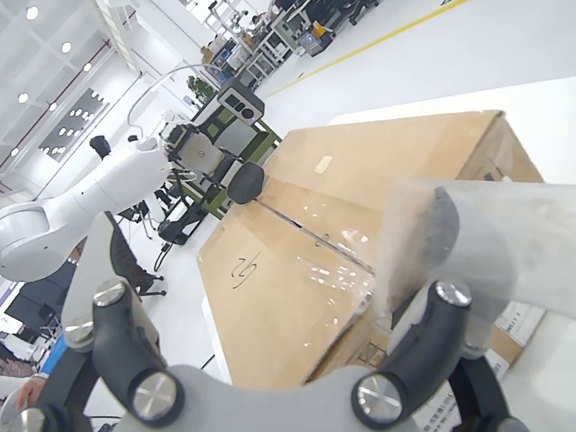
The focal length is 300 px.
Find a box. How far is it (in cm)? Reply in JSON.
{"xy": [286, 331], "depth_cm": 19.4}
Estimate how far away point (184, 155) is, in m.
0.391
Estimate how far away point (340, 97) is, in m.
2.729
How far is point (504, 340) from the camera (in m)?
0.209
